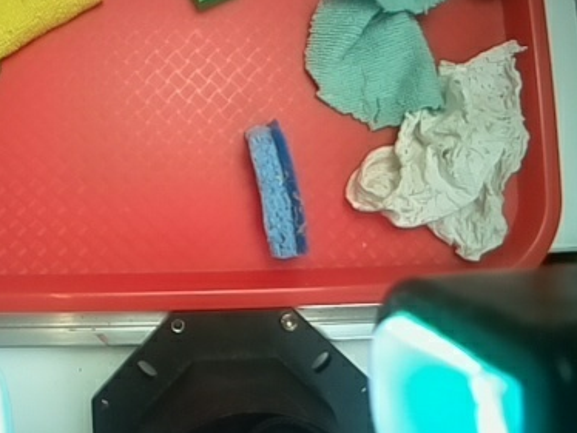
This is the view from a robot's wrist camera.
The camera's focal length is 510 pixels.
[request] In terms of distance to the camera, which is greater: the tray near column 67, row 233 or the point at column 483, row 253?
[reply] point at column 483, row 253
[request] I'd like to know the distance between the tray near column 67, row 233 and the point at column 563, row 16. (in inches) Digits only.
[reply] 13.3
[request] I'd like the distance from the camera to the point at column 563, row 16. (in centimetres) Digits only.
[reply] 33.7
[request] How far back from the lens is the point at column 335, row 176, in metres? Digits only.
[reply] 0.303
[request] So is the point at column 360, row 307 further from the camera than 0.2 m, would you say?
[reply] yes
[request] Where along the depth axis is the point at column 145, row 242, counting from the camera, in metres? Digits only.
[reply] 0.281
